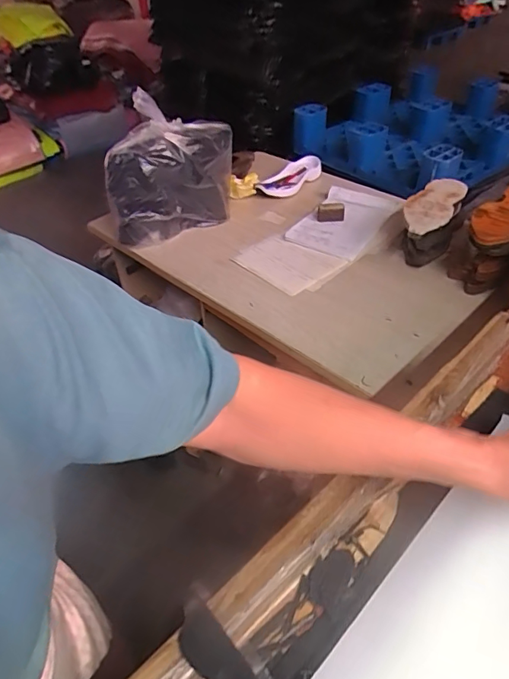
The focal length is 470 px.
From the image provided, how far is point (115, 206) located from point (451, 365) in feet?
2.613

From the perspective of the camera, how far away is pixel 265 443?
0.387 m

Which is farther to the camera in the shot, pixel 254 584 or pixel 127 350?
pixel 254 584

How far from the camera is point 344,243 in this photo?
1.135m

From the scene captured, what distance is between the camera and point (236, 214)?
129.5 centimetres

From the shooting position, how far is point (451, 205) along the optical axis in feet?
3.489

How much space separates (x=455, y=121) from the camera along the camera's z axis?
1.803 meters

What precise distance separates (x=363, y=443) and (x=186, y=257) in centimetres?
86.5

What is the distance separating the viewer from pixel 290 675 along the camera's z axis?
0.363m

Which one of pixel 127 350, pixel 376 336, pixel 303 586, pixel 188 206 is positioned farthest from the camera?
pixel 188 206

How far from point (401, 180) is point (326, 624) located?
1.413m

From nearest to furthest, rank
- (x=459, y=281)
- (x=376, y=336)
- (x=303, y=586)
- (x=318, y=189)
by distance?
(x=303, y=586) < (x=376, y=336) < (x=459, y=281) < (x=318, y=189)

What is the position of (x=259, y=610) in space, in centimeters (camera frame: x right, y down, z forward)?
(0.4, 22.1, 38.3)

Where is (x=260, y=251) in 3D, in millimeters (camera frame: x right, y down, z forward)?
(15, -214, 1143)

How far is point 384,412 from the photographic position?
39.2cm

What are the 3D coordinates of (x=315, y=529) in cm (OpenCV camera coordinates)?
(5.5, 17.1, 42.3)

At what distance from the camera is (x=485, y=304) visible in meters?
0.959

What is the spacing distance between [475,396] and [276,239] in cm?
72.5

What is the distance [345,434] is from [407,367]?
1.708 feet

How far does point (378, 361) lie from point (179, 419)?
1.964 feet

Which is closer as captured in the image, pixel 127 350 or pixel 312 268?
pixel 127 350

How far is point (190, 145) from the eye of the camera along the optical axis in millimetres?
1043
